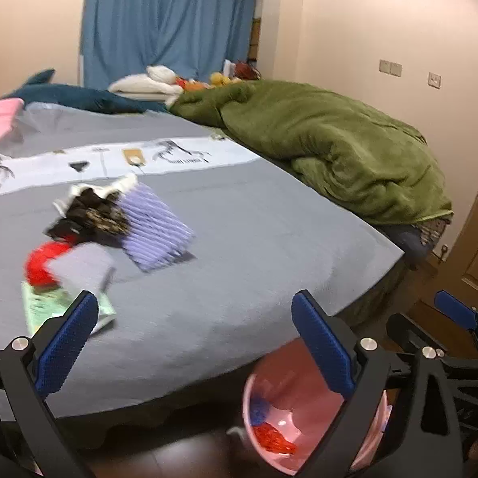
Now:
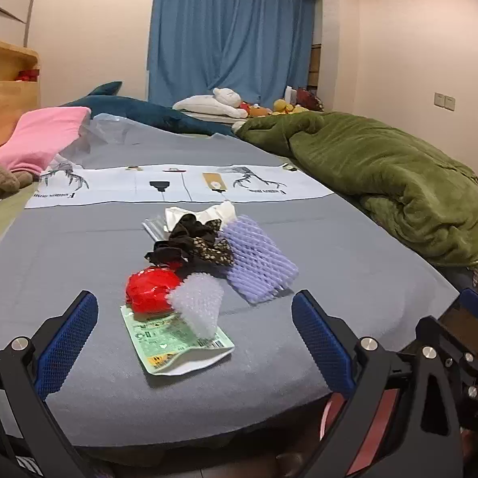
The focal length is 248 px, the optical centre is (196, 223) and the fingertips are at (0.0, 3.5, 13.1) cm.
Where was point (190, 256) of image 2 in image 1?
[86, 228]
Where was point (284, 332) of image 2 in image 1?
[177, 299]
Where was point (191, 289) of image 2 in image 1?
[76, 258]
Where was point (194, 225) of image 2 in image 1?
[90, 198]
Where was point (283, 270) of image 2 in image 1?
[177, 234]
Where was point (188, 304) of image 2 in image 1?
[69, 273]
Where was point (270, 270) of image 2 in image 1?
[165, 236]
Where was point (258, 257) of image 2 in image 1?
[153, 223]
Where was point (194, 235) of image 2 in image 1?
[89, 207]
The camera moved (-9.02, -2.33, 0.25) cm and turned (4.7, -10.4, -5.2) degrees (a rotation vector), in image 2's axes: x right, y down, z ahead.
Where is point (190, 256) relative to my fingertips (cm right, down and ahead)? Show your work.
Same point in image 1: (86, 228)
Lens distortion: too large to triangulate
Estimated depth ≈ 35.2 cm
Right of the camera = (x - centre x) · depth / focal length = (190 - 196) · 35.2 / 248 = -0.9 cm
Down from the camera = (y - centre y) · depth / focal length = (256 - 223) · 35.2 / 248 = 4.7 cm
Offset = (right, down, depth) - fingertips = (-0.9, 4.7, 35.2) - (0.0, 3.5, 13.1) = (-0.9, 1.2, 22.1) cm
Between the fingers? no
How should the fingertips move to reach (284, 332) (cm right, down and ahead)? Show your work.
Same point in image 1: (177, 299)
Lens distortion: too large to triangulate
Estimated depth ≈ 27.4 cm
Right of the camera ≈ 11.0 cm
Down from the camera ≈ 13.7 cm
Offset = (right, down, depth) - fingertips = (11.0, 13.7, 27.4) - (0.0, 3.5, 13.1) = (11.0, 10.2, 14.3) cm
Between the fingers? no
